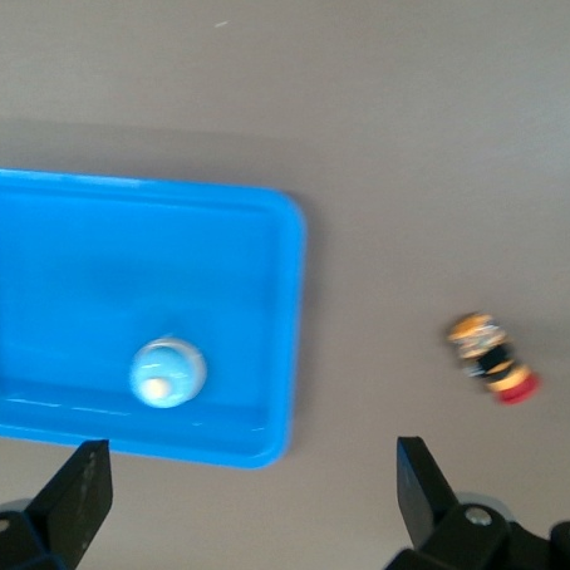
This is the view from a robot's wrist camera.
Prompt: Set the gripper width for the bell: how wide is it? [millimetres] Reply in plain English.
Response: I'd put it at 70 millimeters.

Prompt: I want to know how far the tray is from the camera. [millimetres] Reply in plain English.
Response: It's 456 millimeters away.

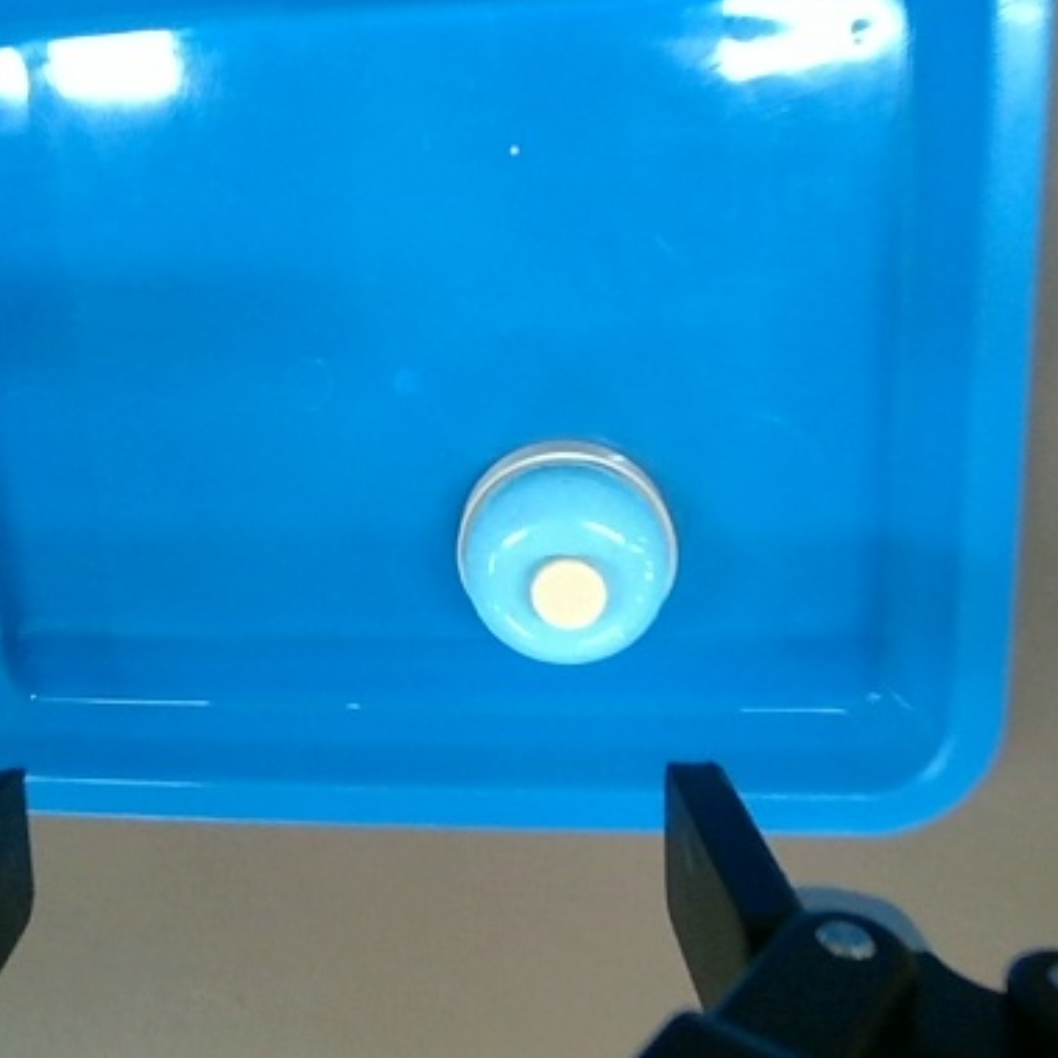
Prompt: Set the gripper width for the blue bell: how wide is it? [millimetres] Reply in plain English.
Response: I'd put it at 62 millimeters.

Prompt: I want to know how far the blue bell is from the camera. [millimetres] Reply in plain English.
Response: It's 293 millimeters away.

